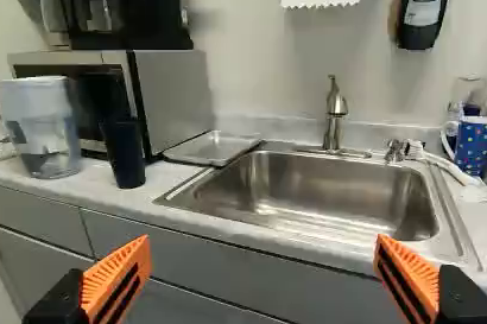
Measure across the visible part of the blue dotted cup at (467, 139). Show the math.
Physical span ≈ 13.0 cm
Opposite edges: (458, 166), (475, 117)
Span in pixels = sqrt((475 - 458)^2 + (166 - 117)^2) = 52 px
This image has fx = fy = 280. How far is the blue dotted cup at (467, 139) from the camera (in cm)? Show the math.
Distance = focal length * physical span / span in pixels = 280 * 13.0 / 52 = 70.0 cm
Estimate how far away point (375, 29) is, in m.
0.85
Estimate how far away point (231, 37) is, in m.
1.02
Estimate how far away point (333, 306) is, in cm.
51.4
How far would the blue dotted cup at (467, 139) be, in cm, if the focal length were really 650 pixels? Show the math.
Distance = focal length * physical span / span in pixels = 650 * 13.0 / 52 = 162.5 cm
